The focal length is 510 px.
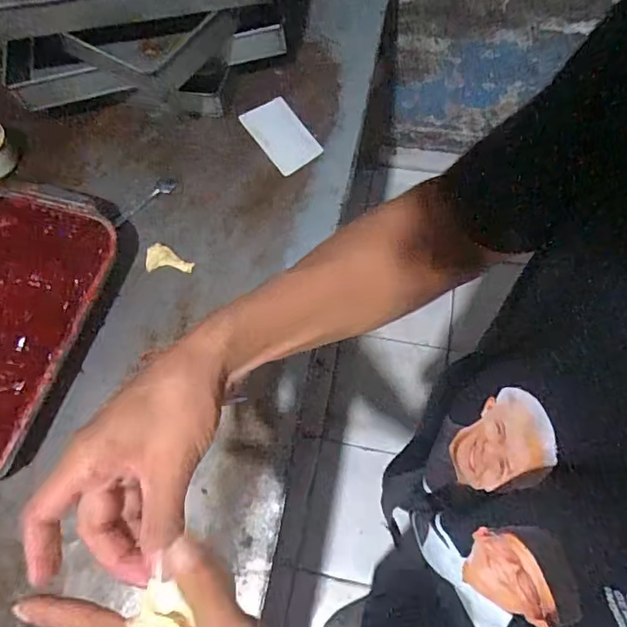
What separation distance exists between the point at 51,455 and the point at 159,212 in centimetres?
37.0

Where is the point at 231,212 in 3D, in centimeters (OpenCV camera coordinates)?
(-12.8, -16.0, 78.4)

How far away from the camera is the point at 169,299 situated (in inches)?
29.35

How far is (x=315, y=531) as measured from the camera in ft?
4.27

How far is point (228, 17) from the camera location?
2.353ft

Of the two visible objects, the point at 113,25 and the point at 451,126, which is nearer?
the point at 113,25

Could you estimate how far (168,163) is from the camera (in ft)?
2.74

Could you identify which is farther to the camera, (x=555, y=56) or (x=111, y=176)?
(x=555, y=56)

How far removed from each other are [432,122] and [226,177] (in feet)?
2.83

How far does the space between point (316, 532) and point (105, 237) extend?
0.91m

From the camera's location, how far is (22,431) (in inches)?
25.08

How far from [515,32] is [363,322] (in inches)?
40.97

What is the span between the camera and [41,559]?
0.985 feet

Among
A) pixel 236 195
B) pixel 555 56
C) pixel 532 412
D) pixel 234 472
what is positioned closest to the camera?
pixel 532 412

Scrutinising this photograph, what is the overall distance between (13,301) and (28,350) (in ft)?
0.23

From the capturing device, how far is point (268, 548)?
2.042 ft

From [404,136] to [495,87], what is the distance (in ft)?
1.05

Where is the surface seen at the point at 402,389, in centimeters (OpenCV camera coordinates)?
(23.5, 19.5, 137.1)

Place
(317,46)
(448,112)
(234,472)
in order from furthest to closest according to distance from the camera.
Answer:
(448,112), (317,46), (234,472)

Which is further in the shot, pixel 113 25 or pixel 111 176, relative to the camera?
pixel 111 176

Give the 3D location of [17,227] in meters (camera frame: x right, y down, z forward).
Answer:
(-0.433, -0.128, 0.739)

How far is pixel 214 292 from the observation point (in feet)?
2.43

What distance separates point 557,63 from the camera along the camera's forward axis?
116.6cm
